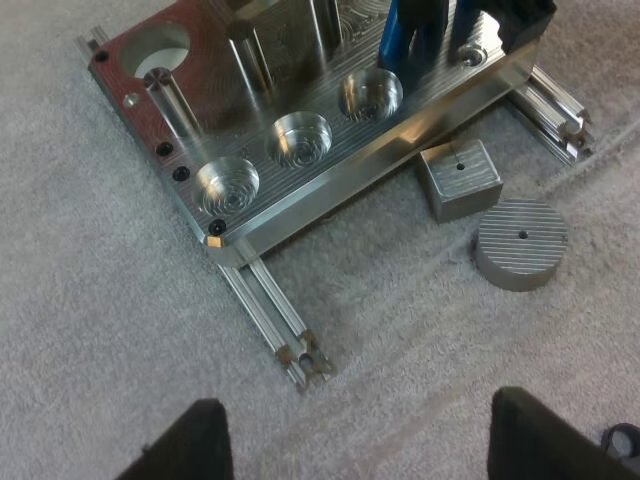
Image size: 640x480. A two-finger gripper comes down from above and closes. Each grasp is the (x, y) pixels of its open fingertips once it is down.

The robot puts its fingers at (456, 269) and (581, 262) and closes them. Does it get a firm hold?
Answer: Yes

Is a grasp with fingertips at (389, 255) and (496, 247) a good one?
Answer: No

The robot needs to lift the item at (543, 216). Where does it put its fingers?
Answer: [[459, 233], [577, 270]]

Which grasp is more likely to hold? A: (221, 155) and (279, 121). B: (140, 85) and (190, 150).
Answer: B

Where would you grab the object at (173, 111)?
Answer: [[147, 127], [204, 96]]

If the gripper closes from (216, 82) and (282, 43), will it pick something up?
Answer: Yes

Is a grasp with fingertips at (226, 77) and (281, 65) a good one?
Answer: Yes

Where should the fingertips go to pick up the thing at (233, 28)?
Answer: [[223, 76], [282, 56]]

